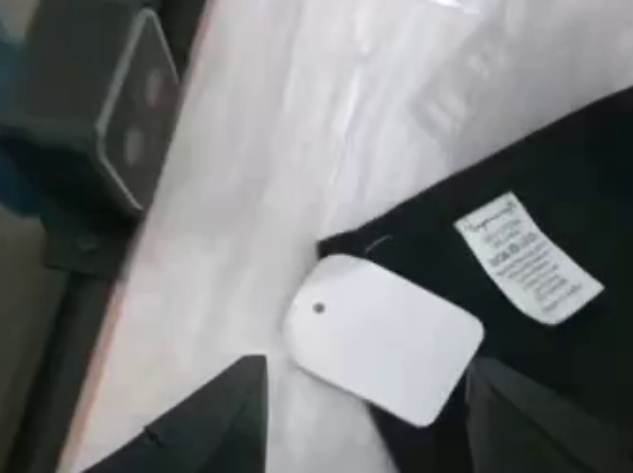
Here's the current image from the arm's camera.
In the photo, is the plain white tag at 379,335 further right or further left than the printed white label at 531,258?
Options: right | left
=> left
Image question: is the plain white tag at 379,335 up or down from the printed white label at 531,258?
Options: up | down
=> down
